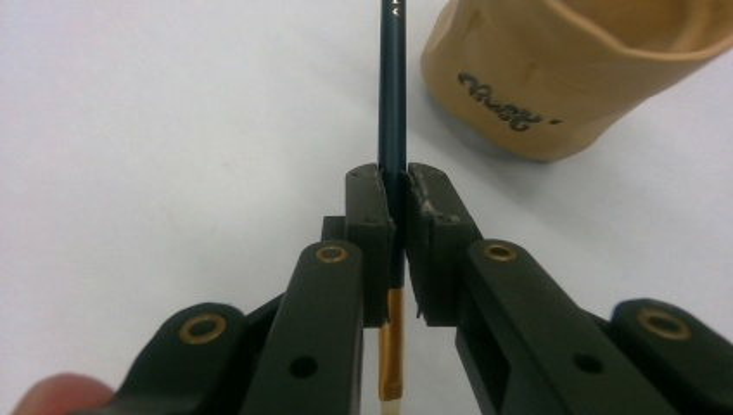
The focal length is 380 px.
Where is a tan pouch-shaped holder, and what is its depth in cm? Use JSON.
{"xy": [540, 66], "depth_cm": 11.0}
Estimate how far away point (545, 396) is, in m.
0.048
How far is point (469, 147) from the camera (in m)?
0.167
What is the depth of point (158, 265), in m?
0.157
